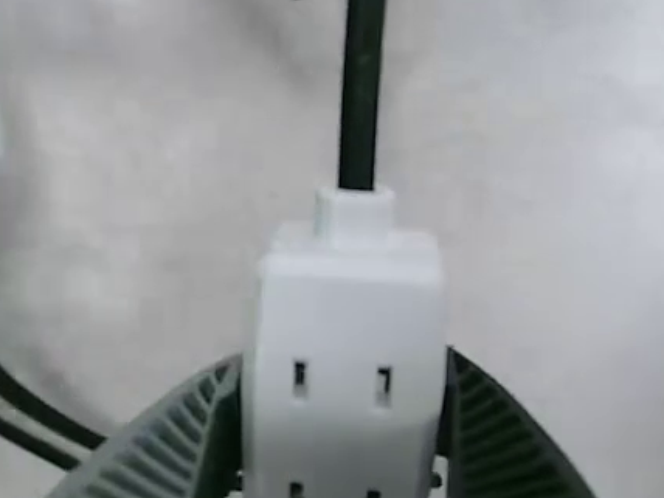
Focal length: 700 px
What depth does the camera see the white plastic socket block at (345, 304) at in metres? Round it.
0.11 m.

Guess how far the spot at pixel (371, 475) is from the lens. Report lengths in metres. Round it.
0.11 m.

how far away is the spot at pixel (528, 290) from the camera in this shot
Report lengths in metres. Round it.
0.14 m.

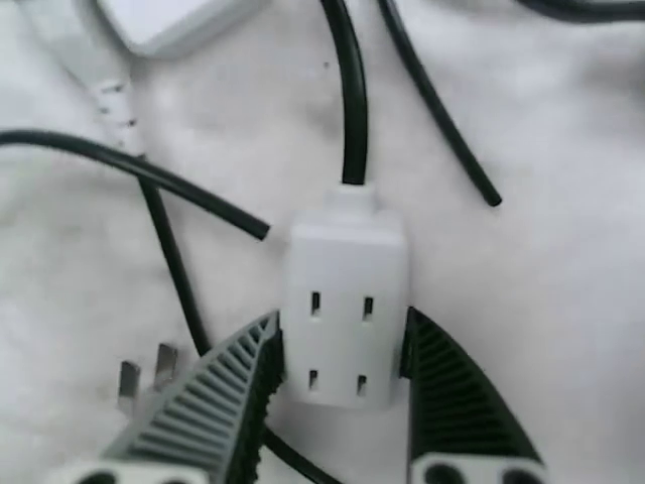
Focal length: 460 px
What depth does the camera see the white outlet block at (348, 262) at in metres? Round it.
0.10 m.

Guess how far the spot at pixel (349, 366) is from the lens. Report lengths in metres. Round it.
0.11 m.

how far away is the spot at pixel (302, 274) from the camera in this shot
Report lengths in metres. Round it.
0.10 m.

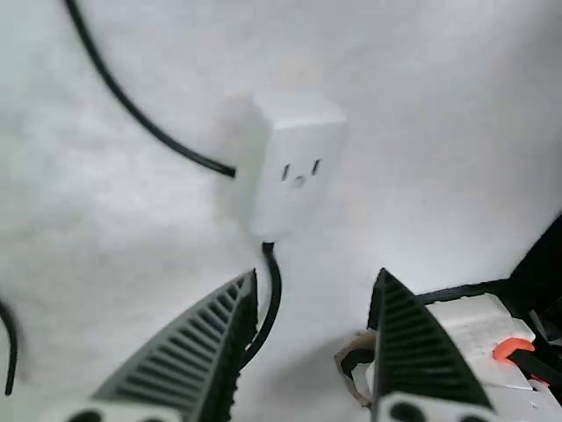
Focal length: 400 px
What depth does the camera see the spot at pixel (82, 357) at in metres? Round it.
0.21 m.

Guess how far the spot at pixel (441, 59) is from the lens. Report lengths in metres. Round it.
0.14 m.

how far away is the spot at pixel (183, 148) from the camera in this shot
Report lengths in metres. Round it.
0.14 m.

